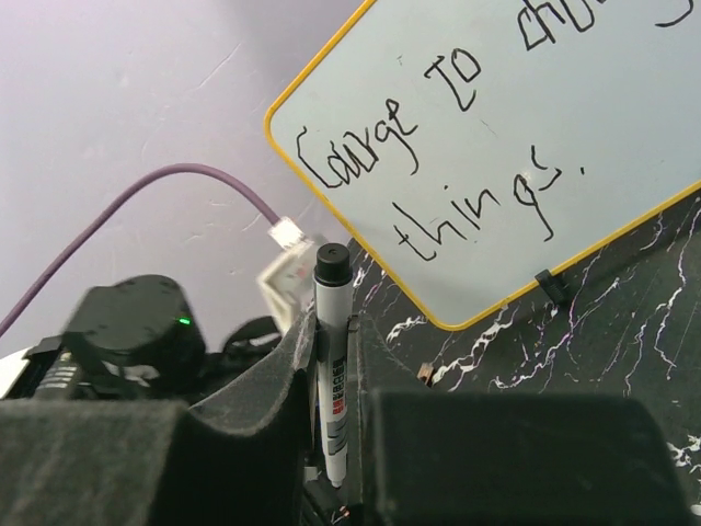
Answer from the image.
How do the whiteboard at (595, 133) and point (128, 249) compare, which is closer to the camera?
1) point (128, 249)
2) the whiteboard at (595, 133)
2
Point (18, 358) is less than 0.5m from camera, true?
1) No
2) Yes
2
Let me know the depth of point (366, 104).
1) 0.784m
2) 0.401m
2
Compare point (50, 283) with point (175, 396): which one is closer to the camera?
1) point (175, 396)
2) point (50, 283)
1
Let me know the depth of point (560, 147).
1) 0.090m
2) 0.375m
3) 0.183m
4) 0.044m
2
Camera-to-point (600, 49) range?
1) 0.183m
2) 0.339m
2
